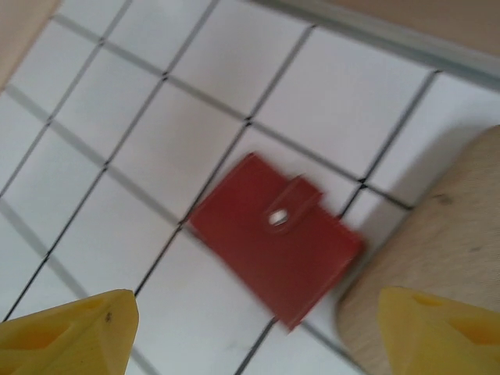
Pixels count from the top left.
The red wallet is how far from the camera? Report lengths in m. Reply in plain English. Close to 0.205 meters.
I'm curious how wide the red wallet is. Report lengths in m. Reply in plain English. 0.104 meters
